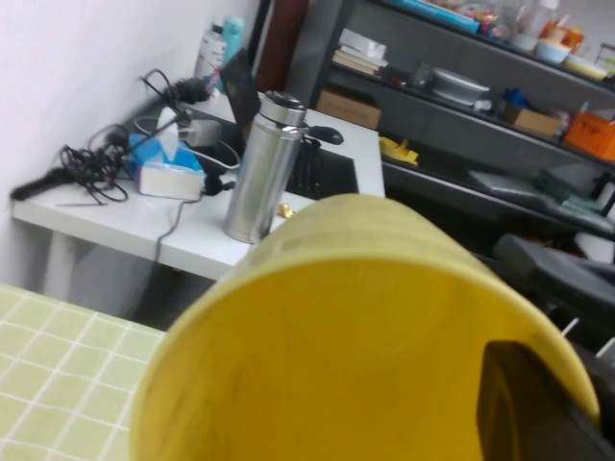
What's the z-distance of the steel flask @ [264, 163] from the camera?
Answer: About 29.0in.
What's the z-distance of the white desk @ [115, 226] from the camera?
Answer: About 28.3in.
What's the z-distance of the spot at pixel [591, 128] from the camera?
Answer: About 81.8in.
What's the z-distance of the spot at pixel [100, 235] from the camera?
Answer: About 28.0in.
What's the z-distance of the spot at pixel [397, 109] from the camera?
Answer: About 88.1in.
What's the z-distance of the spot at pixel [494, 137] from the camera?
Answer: About 89.7in.
